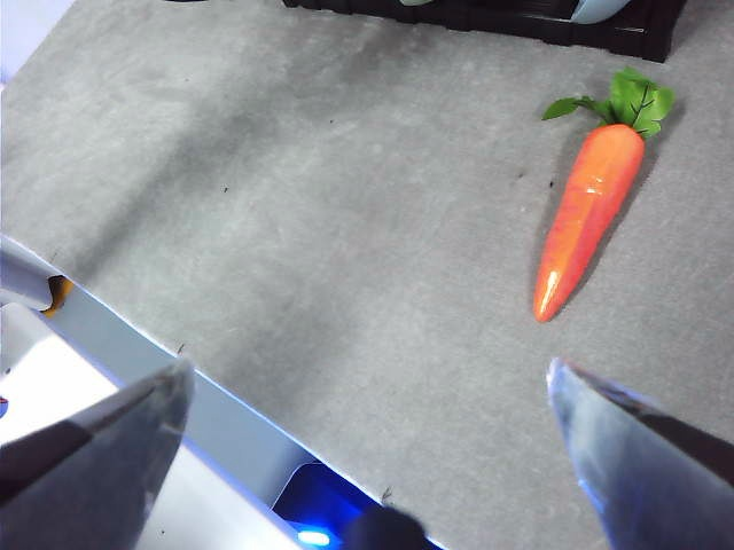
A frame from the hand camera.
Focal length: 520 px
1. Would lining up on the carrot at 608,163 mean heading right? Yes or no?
Yes.
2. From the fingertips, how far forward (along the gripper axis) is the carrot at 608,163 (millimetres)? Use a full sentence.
The approach depth from the fingertips to the carrot at 608,163 is about 223mm.
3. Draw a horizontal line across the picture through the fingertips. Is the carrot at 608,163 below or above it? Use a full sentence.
In the picture, the carrot at 608,163 is above the fingertips.
